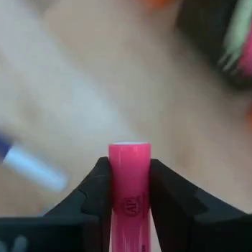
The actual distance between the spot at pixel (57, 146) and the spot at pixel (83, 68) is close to 3 inches.
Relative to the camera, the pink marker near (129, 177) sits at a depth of 4 inches.
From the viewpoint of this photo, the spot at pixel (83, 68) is 8 inches away.
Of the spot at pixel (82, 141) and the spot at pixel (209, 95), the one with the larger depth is the spot at pixel (209, 95).
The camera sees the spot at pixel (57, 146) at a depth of 7 inches.
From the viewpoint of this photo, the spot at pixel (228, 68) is 8 inches away.
